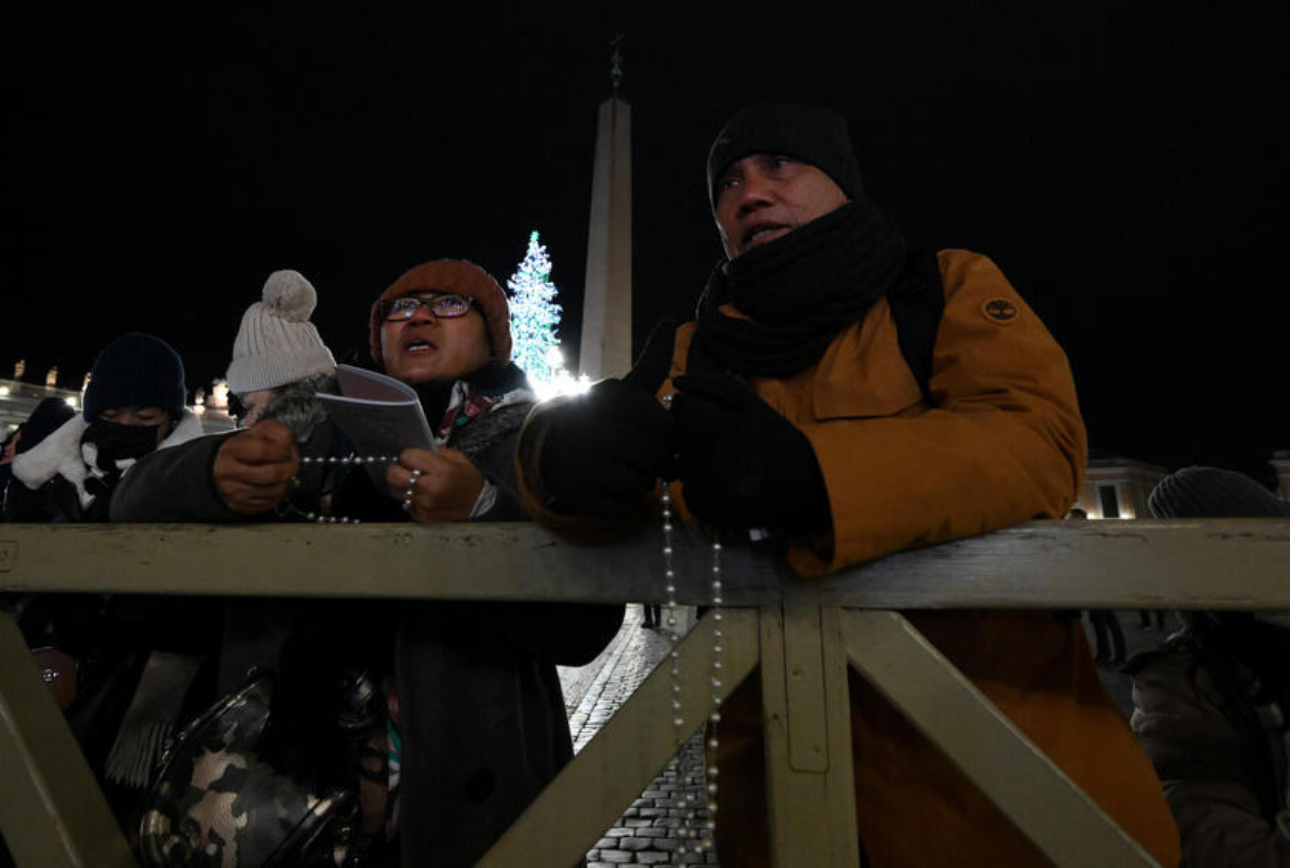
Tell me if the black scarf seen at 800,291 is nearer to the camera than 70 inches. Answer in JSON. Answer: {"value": true}
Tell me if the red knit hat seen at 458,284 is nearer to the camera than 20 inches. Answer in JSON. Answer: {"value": false}
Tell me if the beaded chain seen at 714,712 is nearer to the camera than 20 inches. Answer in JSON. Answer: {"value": false}
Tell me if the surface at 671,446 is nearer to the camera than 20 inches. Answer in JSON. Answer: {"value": false}
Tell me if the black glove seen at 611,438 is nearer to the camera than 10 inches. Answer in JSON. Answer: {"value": false}
